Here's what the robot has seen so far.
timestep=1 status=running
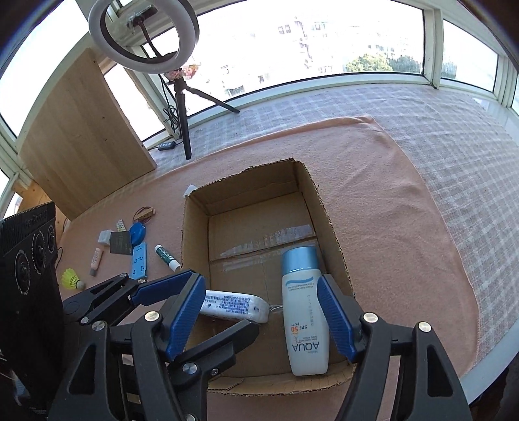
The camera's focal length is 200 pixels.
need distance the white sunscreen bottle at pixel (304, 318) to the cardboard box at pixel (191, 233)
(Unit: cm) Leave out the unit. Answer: 17.7
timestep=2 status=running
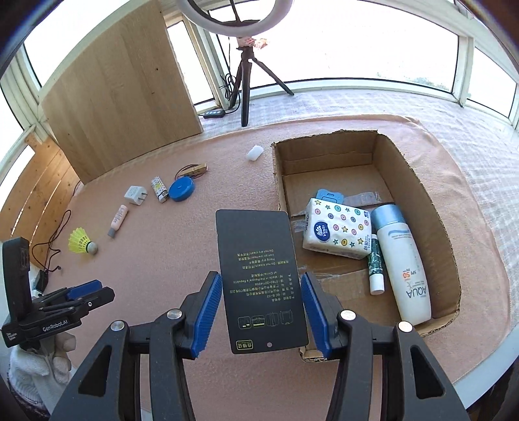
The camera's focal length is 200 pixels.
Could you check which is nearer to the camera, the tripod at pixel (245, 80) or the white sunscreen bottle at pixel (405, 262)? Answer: white sunscreen bottle
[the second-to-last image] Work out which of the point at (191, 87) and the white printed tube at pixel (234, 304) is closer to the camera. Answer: white printed tube at pixel (234, 304)
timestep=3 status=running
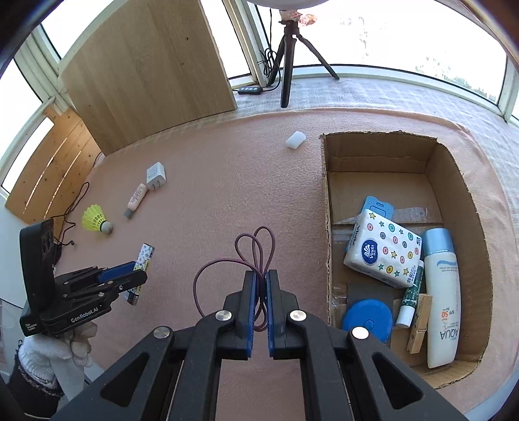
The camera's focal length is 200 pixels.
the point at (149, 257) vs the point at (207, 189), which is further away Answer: point at (207, 189)
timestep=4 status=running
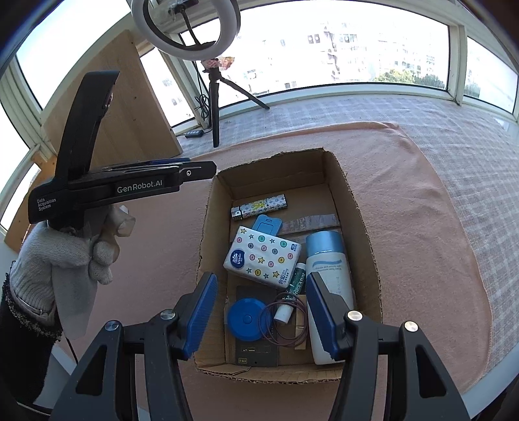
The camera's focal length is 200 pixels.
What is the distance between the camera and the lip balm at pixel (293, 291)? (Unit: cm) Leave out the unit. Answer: 20.2
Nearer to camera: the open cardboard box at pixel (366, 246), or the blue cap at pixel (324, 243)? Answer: open cardboard box
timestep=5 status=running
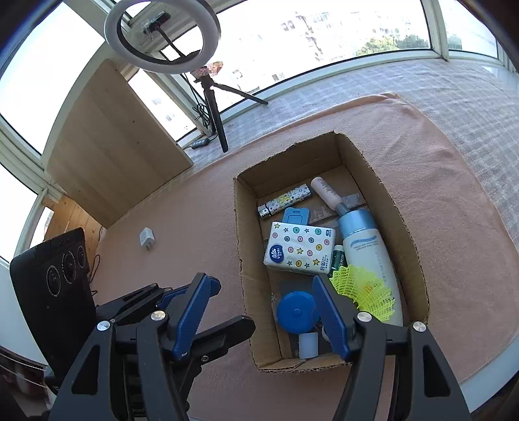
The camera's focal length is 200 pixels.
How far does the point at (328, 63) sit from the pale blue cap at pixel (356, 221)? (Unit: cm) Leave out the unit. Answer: 53.0
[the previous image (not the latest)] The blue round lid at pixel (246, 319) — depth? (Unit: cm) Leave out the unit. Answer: 19.9
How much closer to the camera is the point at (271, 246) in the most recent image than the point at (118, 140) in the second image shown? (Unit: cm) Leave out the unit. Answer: 21.1
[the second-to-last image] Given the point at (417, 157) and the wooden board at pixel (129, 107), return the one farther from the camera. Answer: wooden board at pixel (129, 107)
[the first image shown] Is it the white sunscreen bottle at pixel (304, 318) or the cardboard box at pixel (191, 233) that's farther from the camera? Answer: cardboard box
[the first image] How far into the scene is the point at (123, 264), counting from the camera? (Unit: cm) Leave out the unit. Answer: 34.1
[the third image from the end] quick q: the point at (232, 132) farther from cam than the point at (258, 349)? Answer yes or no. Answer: yes
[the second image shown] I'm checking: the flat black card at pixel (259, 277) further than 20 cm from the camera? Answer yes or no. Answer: no
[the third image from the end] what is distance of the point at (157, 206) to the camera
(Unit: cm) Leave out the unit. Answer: 31.8
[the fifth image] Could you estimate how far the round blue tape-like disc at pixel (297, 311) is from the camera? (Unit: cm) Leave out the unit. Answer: 20.3
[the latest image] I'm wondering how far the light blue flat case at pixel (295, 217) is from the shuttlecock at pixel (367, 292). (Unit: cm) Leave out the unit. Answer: 14.1
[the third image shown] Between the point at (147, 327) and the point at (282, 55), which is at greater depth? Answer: point at (282, 55)
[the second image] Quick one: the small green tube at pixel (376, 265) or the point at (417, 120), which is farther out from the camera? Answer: point at (417, 120)
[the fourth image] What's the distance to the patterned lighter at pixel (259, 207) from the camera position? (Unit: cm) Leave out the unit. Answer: 28.3
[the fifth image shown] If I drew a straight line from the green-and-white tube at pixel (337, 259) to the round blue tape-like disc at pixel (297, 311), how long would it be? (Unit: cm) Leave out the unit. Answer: 7.3
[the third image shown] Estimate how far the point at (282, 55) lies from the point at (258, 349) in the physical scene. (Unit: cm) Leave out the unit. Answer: 52.8
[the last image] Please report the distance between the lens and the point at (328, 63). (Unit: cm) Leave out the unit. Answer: 42.2
